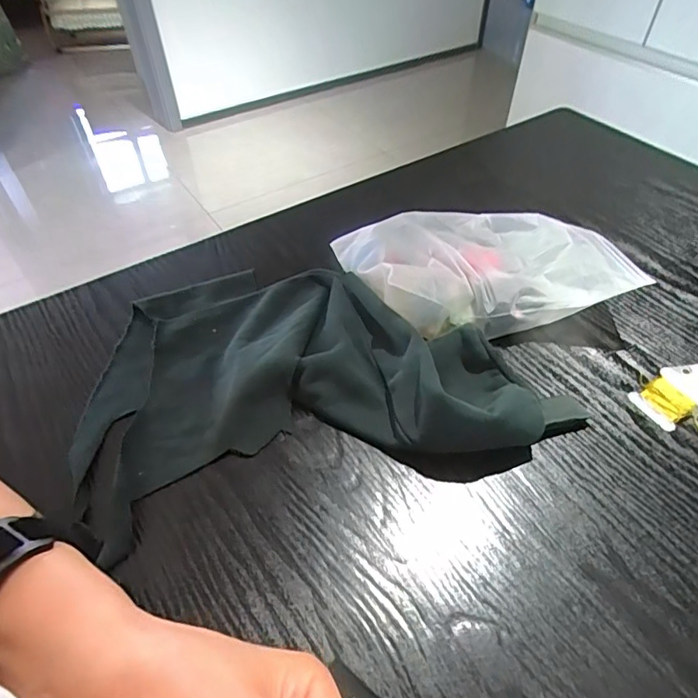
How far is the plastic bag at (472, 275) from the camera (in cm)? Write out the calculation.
Endpoints: (345, 271), (651, 277)
True span ≈ 26.9 cm
Span in the image = sqrt((651 - 345)^2 + (277 - 271)^2) = 306 px
Focal length ≈ 500 px
Depth = focal length * true span / span in the image = 500 * 26.9 / 306 = 44.0 cm
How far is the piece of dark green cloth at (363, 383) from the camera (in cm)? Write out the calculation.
Endpoints: (79, 520), (575, 399)
True span ≈ 38.8 cm
Span in the image = sqrt((575 - 79)^2 + (520 - 399)^2) = 511 px
Depth = focal length * true span / span in the image = 500 * 38.8 / 511 = 38.0 cm
